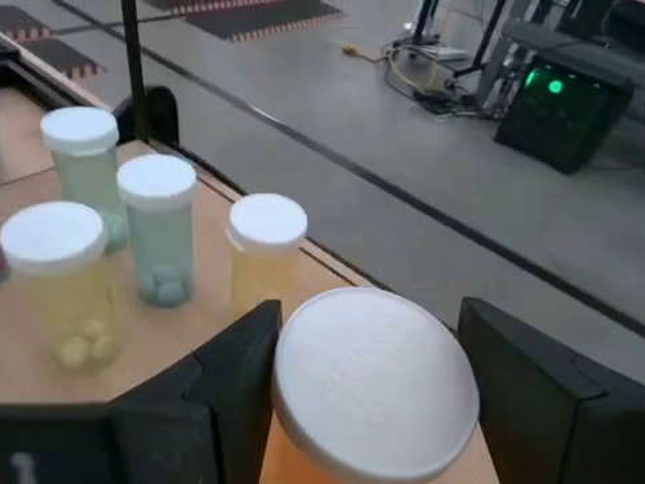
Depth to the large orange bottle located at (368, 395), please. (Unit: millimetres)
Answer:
88
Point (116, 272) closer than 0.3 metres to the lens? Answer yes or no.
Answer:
yes
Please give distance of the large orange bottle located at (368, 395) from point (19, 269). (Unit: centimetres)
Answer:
10.6
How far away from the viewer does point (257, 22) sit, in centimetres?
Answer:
355.7
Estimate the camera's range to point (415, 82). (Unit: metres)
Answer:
3.057
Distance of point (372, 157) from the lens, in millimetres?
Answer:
2149
